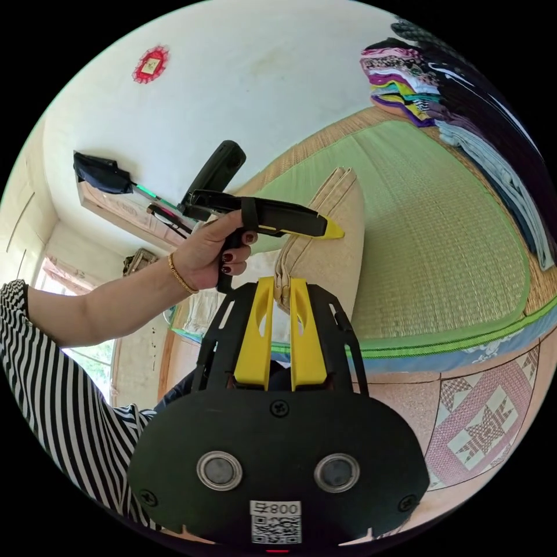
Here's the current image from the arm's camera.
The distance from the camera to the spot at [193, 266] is 16 centimeters.
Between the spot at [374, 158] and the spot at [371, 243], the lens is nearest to the spot at [371, 243].
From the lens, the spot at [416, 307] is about 17 centimeters away.
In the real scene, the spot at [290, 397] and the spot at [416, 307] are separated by 23 centimeters, point to point.
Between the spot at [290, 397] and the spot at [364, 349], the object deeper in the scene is the spot at [364, 349].
